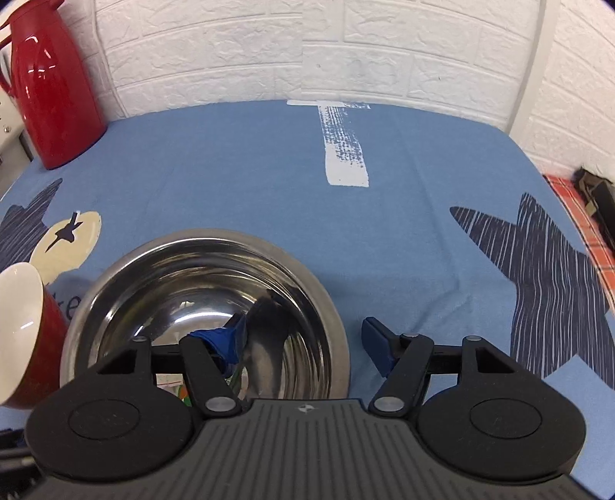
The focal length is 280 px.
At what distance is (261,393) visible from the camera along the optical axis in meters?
0.125

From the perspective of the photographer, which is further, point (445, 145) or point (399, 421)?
point (445, 145)

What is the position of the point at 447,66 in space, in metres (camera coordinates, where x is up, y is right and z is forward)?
(0.268, 0.203, 0.315)

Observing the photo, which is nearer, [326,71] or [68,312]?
[68,312]

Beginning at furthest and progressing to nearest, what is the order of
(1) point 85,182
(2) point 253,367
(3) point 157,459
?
1. (1) point 85,182
2. (2) point 253,367
3. (3) point 157,459

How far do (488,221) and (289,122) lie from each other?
25.1cm

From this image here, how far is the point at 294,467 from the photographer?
0.126 feet

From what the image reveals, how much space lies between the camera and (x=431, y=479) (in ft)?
0.112

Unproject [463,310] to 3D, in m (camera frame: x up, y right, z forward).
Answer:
(-0.040, 0.106, 0.172)

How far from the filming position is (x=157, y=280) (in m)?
0.138

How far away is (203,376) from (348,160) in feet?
0.827

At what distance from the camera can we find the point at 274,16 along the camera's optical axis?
282mm

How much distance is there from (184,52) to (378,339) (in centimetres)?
43.8

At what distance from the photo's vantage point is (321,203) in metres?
0.235

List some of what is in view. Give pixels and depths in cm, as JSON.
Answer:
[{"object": "round stainless-steel bowl", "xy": [203, 277], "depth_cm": 14.6}]

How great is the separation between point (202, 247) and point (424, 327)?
14.0 cm

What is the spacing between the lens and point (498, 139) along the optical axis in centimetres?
33.2

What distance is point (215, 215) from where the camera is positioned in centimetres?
22.8
